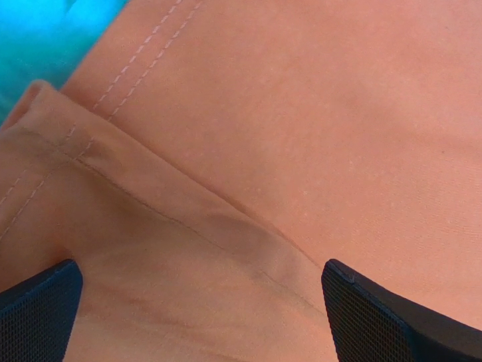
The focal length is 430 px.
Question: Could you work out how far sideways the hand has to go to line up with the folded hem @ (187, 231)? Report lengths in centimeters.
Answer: left: 0.5

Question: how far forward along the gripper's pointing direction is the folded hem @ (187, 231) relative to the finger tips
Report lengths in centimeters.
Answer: 1.7

